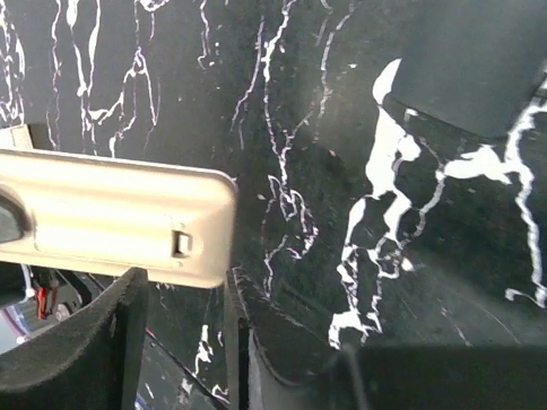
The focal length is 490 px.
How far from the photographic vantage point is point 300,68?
19.9 centimetres

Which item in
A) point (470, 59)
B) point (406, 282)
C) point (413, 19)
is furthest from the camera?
point (406, 282)

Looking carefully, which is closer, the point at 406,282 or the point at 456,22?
the point at 456,22

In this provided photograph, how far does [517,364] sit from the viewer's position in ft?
0.117

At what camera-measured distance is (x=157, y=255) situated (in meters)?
0.184

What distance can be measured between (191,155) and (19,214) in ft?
0.319

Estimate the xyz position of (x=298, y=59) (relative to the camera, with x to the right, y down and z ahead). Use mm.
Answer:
(9, -57, 198)

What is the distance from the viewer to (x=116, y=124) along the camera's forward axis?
0.948ft

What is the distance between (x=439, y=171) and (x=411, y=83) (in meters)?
0.033

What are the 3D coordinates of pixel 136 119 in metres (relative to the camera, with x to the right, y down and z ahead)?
(-0.079, -0.049, 0.274)

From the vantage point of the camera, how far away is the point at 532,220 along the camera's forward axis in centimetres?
16.0

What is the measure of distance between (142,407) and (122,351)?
0.885 feet

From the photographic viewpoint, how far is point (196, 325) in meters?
0.285

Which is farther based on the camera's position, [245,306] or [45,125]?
[45,125]

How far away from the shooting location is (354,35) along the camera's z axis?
0.181 metres

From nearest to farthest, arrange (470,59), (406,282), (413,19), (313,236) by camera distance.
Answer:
(470,59)
(413,19)
(406,282)
(313,236)

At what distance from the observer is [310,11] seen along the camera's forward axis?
190 millimetres

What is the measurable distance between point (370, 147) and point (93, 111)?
19.2 centimetres

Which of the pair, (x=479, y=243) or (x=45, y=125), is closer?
(x=479, y=243)

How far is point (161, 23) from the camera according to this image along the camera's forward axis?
243 mm

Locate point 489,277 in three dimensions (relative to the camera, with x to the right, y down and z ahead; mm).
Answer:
(71, 24, 172)

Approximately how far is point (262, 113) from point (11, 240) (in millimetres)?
115

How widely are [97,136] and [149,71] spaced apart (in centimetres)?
7.3
